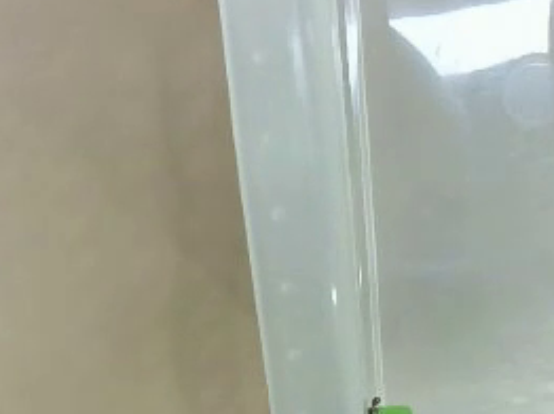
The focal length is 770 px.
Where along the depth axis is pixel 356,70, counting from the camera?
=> Approximately 179 mm.
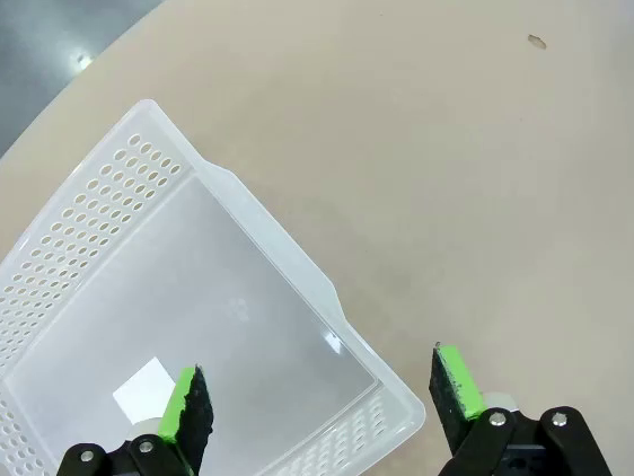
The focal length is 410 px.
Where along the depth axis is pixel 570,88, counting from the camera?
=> Approximately 275 mm.
